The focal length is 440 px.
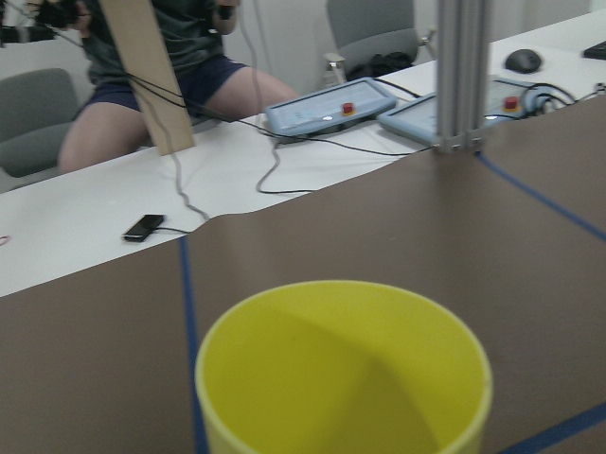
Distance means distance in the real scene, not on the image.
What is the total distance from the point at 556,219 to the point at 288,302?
439mm

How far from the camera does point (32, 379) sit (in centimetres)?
39.0

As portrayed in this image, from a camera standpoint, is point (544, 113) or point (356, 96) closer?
point (544, 113)

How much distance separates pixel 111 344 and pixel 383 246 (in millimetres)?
286

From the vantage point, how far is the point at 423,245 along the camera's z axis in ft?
1.516

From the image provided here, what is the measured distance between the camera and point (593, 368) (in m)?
0.328

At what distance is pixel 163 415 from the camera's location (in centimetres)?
34.4

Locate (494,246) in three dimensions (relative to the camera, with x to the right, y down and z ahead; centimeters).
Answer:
(19.5, 1.8, 44.6)

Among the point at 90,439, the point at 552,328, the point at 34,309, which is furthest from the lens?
the point at 34,309

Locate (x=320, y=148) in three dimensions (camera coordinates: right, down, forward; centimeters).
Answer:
(3.3, -15.2, 82.6)

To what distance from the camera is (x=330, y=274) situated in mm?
446

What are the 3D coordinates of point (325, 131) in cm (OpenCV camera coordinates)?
(4.4, -19.2, 86.9)

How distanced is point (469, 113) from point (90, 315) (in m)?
0.522

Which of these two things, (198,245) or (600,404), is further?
(198,245)

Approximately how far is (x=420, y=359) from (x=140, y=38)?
0.921 m

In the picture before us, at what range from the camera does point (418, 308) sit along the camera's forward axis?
0.119 meters

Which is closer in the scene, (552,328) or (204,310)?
(552,328)

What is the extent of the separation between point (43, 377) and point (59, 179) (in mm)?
635

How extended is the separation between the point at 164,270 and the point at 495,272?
13.61 inches

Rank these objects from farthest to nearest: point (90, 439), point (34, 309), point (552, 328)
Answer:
point (34, 309) > point (552, 328) > point (90, 439)

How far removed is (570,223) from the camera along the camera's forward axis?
0.458 m

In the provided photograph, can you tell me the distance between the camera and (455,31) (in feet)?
1.735

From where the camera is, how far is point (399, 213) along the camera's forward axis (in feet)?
1.683
